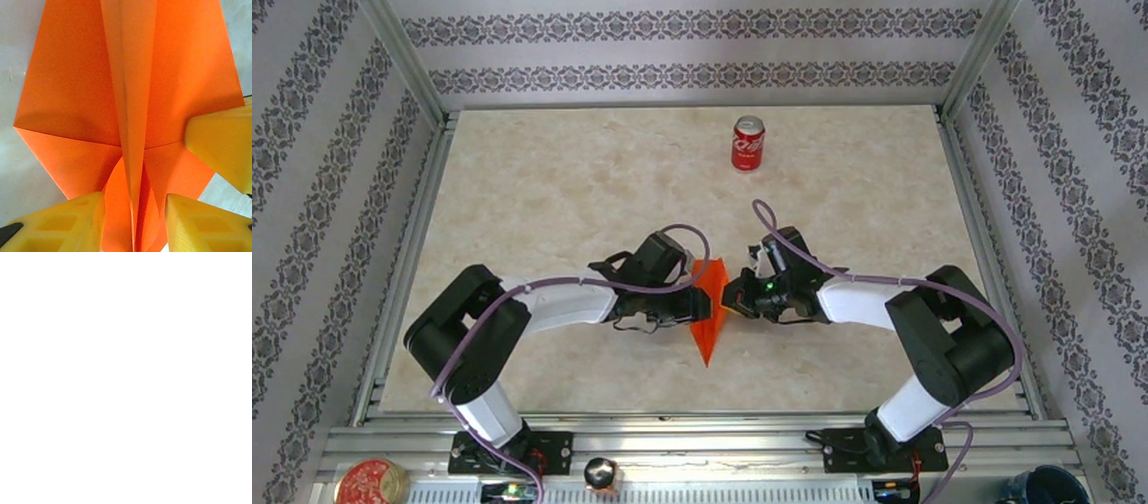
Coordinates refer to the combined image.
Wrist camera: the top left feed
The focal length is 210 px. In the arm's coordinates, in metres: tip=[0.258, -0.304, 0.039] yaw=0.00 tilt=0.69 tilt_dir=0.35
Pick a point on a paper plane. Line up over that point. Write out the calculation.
Paper plane: pixel (74, 89)
Where the gripper would land: (119, 191)
Gap right in the image ≈ -0.018 m
Gap up in the image ≈ 0.051 m
Image right, in the arm's axes = (cos(yaw), sin(yaw)) = (cos(0.00), sin(0.00)) = (1.000, 0.000)
Image up, in the arm's axes = (-sin(yaw), cos(yaw)) = (0.000, 1.000)
Move = gap right × image right + gap up × image up = -0.018 × (1.000, 0.000) + 0.051 × (0.000, 1.000) = (-0.018, 0.051) m
New position = tip + move = (0.258, -0.304) + (-0.018, 0.051) = (0.240, -0.253) m
Length of the move = √((-0.018)² + 0.051²) = 0.054 m
Lined up to begin with (within 0.02 m)? 0.054 ≥ 0.02, so no
